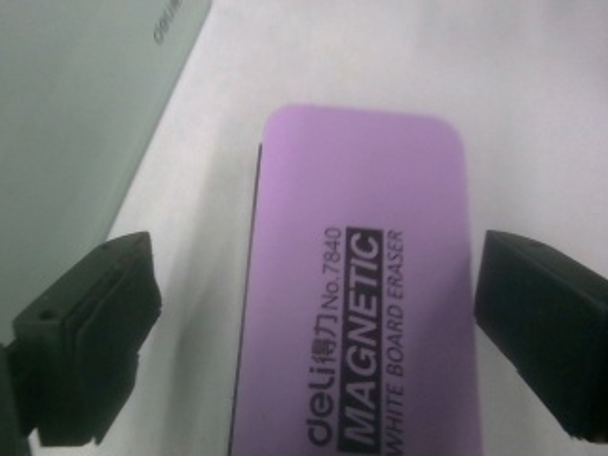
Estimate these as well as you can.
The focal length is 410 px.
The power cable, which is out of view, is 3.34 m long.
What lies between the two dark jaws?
Eraser
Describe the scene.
A purple Deli magnetic whiteboard eraser lies on a whitish surface, with a black gripper jaw on either side of it. Part of a flat grey-green object with small dark lettering shows at the upper left.
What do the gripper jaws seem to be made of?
They seem to be made of black plastic or rubber.
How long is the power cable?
3.34 m
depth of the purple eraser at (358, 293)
0.092 meters from the camera.
